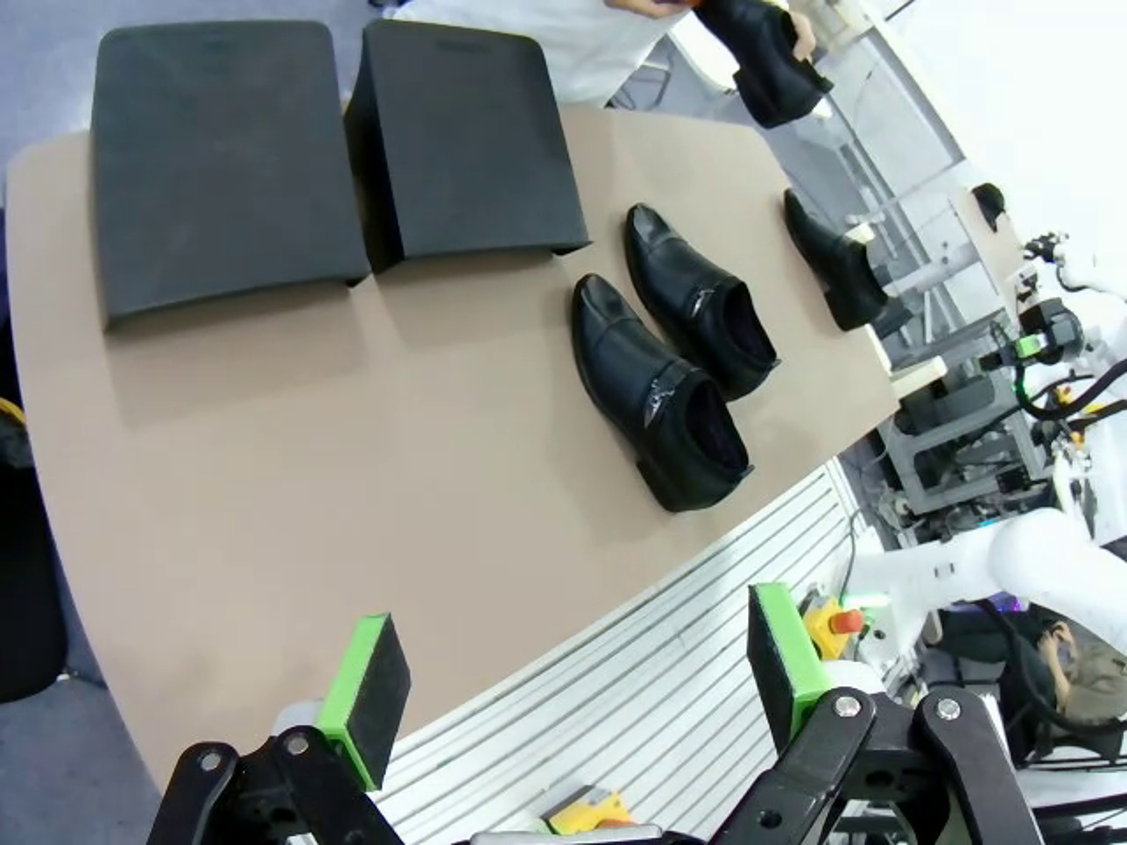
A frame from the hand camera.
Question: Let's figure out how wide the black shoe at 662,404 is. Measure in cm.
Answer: 9.8

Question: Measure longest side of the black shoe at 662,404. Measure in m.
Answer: 0.268

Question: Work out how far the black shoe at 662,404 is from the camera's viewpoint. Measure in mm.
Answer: 606

